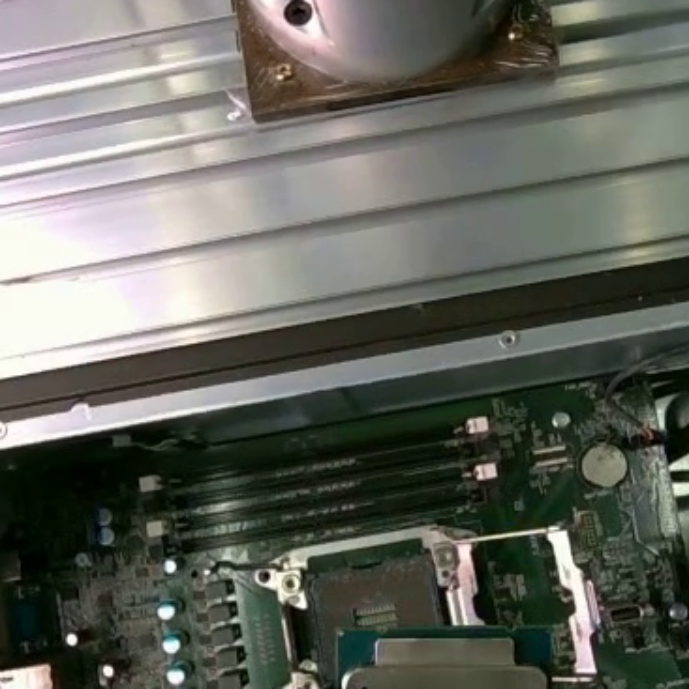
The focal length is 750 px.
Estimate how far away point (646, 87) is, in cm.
37.7
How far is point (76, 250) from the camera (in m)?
0.377
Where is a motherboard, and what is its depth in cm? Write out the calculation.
Location: (196, 571)
Edge pixels: (14, 656), (682, 579)
Span in the image = sqrt((682 - 14)**2 + (656 - 579)**2) = 672 px
Actual span ~ 29.9 cm
Distance = focal length * actual span / span in the image = 750 * 29.9 / 672 = 33.4 cm
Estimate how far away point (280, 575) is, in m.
0.333
